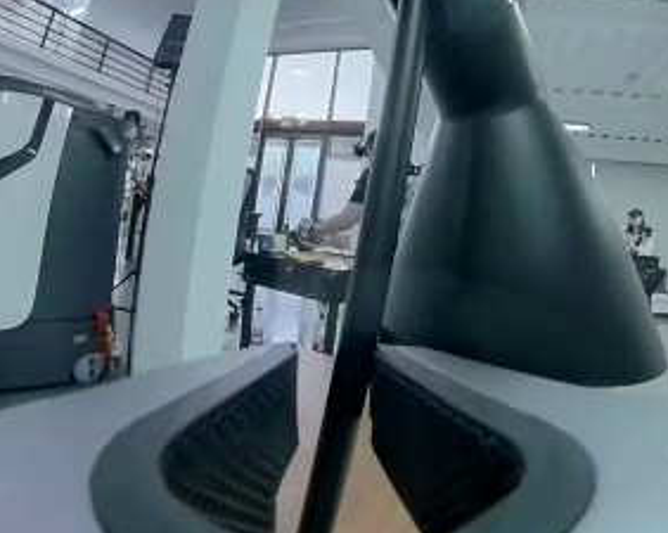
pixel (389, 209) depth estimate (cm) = 11
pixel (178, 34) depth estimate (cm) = 157
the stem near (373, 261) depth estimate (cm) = 11
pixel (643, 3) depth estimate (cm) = 167
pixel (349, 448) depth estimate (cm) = 12
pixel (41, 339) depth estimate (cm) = 107
